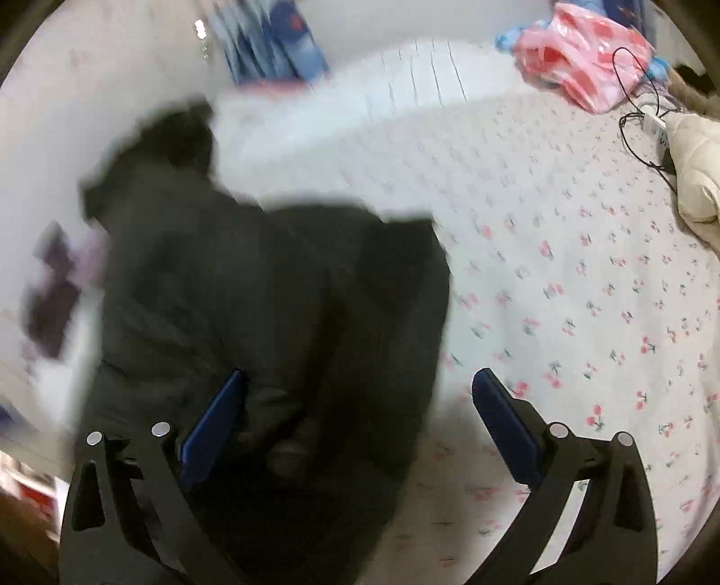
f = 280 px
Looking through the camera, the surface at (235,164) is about 71.8 centimeters away.
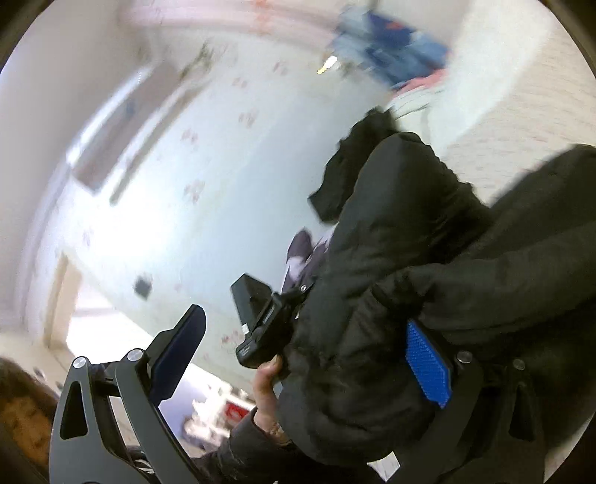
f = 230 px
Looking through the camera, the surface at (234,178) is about 112.0 centimeters away.
